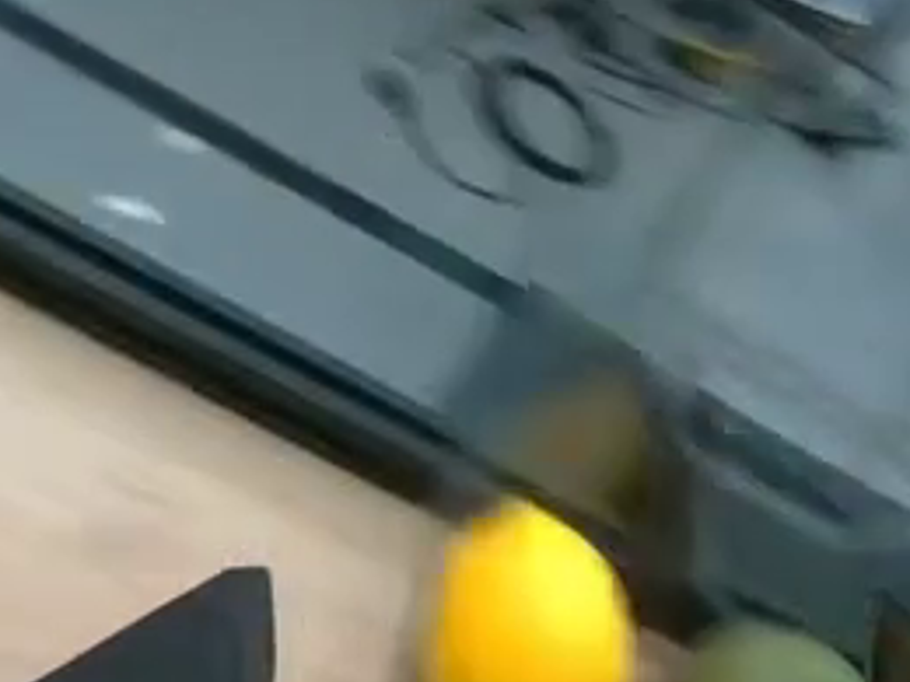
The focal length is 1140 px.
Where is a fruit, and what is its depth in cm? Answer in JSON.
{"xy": [530, 648], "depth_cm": 26.5}
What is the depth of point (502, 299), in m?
1.754
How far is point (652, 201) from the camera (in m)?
2.112
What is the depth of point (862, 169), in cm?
259.6
